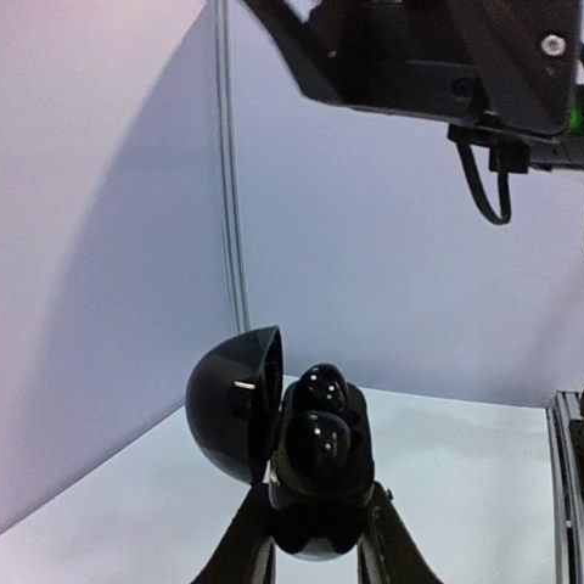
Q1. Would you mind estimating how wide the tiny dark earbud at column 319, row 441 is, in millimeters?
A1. 12 mm

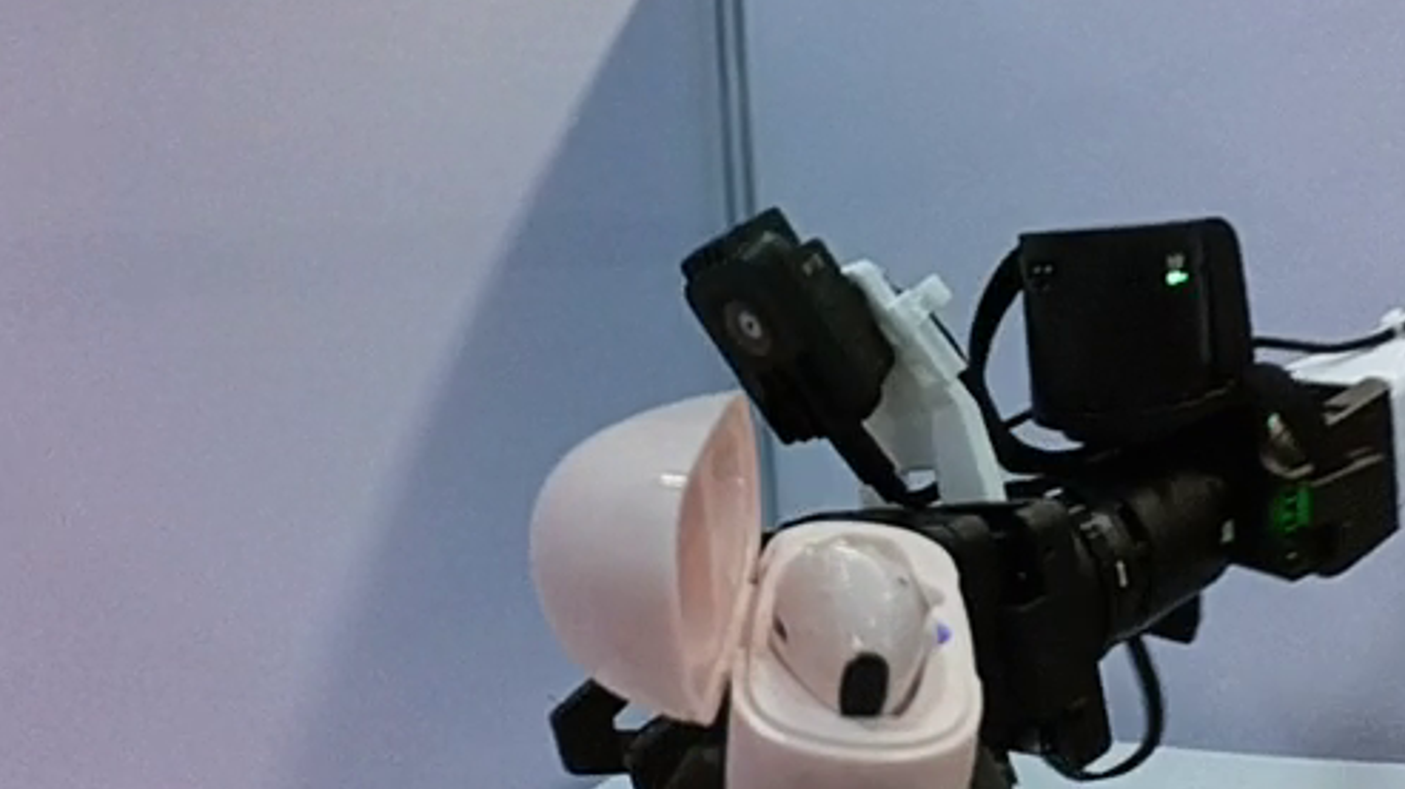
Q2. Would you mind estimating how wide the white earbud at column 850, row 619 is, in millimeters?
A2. 13 mm

